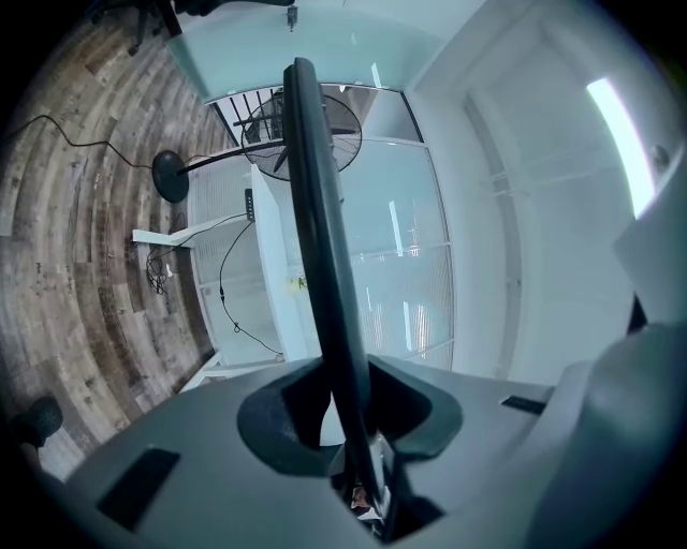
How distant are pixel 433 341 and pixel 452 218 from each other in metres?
1.274

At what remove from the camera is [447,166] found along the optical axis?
1315 millimetres

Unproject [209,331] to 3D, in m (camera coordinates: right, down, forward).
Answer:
(-1.061, 0.435, 1.023)

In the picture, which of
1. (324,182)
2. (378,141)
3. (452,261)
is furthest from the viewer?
(452,261)

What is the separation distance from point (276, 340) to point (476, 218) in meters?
2.299

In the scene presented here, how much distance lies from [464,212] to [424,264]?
0.759 m

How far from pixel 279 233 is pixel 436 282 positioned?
55.93 inches

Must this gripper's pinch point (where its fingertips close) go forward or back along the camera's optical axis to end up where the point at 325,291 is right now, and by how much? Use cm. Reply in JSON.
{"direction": "back", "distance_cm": 3.5}

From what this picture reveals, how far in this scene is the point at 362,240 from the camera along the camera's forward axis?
1.251 m

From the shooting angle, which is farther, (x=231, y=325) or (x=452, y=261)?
(x=452, y=261)

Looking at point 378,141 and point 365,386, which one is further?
point 378,141

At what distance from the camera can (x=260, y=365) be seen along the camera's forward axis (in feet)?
2.756

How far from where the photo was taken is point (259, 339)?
1128 millimetres

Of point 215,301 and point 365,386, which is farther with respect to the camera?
point 215,301

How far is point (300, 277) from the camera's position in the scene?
988 millimetres

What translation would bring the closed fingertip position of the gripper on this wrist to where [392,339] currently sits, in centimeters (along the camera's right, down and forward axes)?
(43.1, 51.9, 128.0)

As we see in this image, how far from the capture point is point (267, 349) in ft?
3.761

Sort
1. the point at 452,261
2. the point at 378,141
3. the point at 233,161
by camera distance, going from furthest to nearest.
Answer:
the point at 452,261, the point at 378,141, the point at 233,161

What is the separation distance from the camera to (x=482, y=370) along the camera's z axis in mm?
1727

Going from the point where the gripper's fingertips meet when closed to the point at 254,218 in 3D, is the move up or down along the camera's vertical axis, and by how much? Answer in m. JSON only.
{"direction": "up", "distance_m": 0.279}

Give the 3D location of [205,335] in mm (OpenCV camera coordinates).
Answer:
(-1074, 452, 985)

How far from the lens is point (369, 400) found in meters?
0.082

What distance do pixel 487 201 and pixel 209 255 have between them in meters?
2.863

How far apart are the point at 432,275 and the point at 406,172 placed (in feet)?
3.224

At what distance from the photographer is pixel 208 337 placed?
1.012m

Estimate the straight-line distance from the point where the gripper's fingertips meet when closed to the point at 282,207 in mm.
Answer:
1237

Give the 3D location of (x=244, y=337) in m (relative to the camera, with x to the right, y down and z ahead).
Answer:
(-0.780, 0.472, 1.101)
